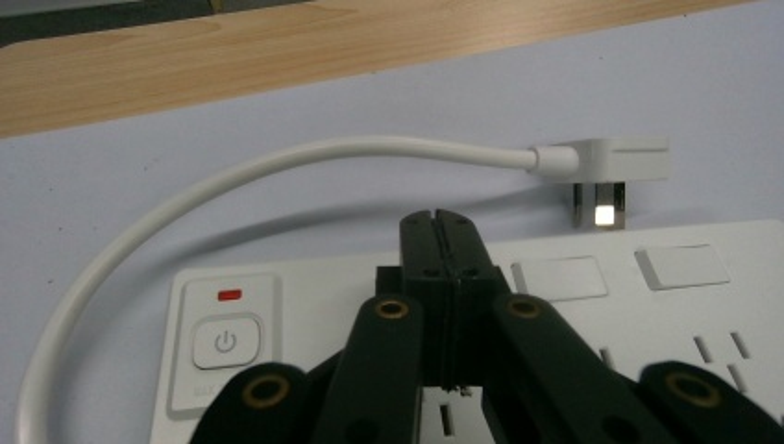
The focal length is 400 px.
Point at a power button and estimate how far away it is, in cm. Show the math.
Position in the image: (226, 337)
Opposite edges: (194, 345), (260, 339)
Span in pixels = sqrt((260 - 194)**2 + (345 - 339)**2) = 66 px
Actual span ~ 1.8 cm
Distance from the camera = focal length * actual span / span in pixels = 400 * 1.8 / 66 = 10.9 cm
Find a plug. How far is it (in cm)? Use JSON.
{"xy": [618, 161], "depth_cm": 14.3}
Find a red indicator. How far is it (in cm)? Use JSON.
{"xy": [226, 295], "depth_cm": 11.8}
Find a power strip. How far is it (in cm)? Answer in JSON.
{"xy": [670, 293], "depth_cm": 13.0}
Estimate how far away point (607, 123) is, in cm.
19.9
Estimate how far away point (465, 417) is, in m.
0.108
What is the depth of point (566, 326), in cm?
6.7
